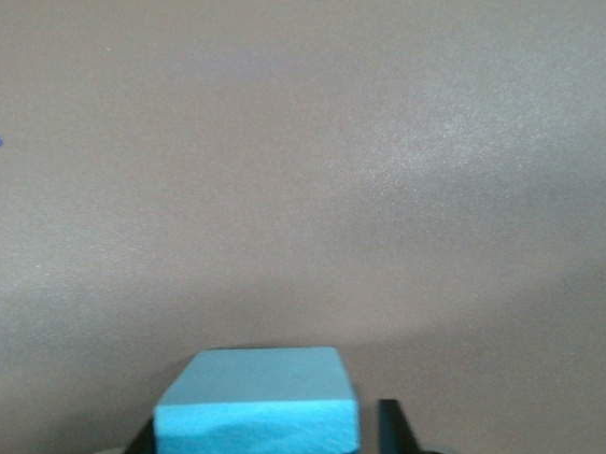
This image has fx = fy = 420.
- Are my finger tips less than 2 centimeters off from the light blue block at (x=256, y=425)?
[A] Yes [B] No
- [B] No
